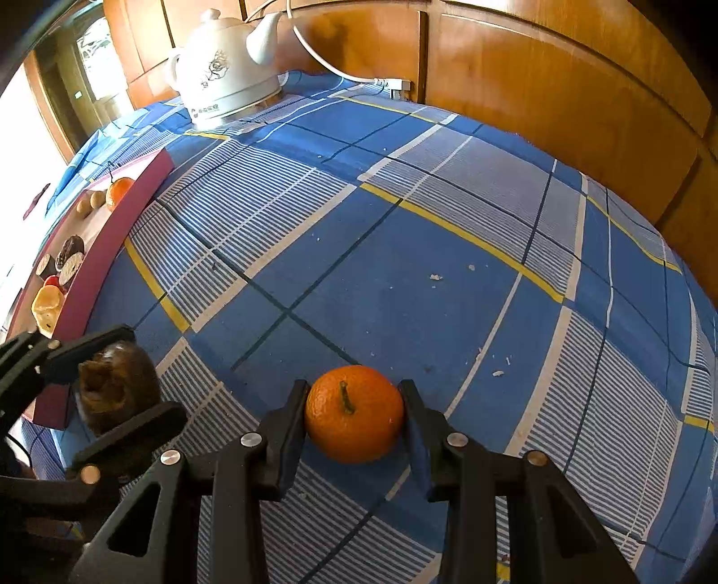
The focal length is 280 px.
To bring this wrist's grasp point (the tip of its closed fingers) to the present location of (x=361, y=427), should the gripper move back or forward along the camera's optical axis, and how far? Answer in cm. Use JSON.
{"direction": "back", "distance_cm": 4.1}

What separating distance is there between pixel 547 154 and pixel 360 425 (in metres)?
0.336

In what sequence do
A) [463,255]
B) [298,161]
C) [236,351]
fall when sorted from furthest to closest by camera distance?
[298,161], [463,255], [236,351]

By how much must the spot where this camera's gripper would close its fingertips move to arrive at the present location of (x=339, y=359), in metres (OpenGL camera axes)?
(-0.007, 0.015, -0.002)

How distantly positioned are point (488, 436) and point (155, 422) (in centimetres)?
14.1

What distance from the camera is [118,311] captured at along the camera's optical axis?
0.480 ft

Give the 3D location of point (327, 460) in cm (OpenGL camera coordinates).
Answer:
(-1.1, -6.4, -10.9)

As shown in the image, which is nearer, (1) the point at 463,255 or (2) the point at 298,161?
(1) the point at 463,255

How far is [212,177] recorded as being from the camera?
0.687 ft

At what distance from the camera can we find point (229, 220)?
18.0cm

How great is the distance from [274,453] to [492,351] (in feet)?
0.372

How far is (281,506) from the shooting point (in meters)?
0.098

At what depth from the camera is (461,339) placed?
0.134m

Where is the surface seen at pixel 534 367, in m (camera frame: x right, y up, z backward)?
(0.097, -0.029, -0.123)

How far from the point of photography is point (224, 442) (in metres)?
0.111

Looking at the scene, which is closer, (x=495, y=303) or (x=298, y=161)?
(x=495, y=303)

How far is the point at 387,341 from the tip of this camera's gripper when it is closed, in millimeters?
29

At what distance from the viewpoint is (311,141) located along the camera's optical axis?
226mm

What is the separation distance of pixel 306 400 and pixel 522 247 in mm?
166

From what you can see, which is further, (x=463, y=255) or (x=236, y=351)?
(x=463, y=255)

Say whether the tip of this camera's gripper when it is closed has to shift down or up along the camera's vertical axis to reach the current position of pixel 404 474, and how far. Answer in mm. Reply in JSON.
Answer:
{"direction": "down", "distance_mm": 33}

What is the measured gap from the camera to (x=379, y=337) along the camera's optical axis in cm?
13.6

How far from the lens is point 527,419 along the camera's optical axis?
0.111 m

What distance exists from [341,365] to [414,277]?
6.4cm

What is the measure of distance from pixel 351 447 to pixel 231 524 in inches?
2.03

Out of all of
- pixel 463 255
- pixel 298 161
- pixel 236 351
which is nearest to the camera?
pixel 236 351

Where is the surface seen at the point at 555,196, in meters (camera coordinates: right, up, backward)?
(0.185, 0.107, -0.186)
